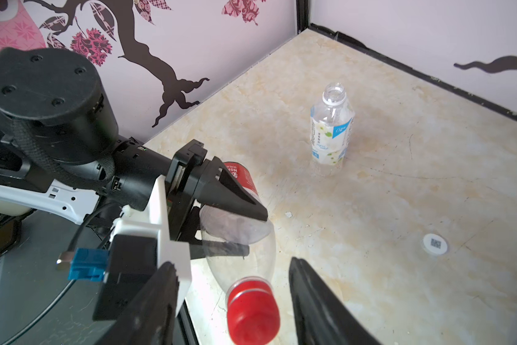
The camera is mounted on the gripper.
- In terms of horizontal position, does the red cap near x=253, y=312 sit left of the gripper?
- no
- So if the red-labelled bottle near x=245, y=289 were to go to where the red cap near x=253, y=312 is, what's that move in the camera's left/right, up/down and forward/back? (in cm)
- right by 0 cm, down by 1 cm and back by 1 cm
